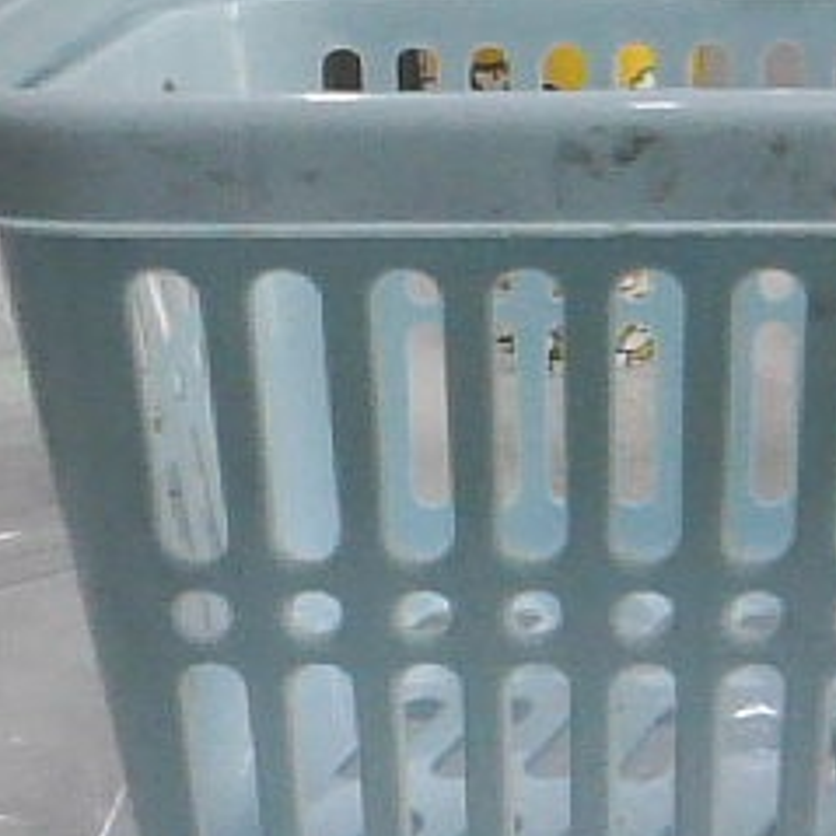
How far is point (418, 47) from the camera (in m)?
0.444
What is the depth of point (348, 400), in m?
0.278
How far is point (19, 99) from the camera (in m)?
0.242
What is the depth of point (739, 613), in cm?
29.6
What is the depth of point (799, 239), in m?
0.264
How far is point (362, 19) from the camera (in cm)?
44.4
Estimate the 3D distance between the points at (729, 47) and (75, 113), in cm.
24.0
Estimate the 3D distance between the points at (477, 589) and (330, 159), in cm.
8.5
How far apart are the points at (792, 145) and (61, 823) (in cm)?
25.1
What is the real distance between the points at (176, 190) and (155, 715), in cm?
11.1
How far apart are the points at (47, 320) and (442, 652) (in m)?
0.086
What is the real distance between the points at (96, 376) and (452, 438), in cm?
5.9
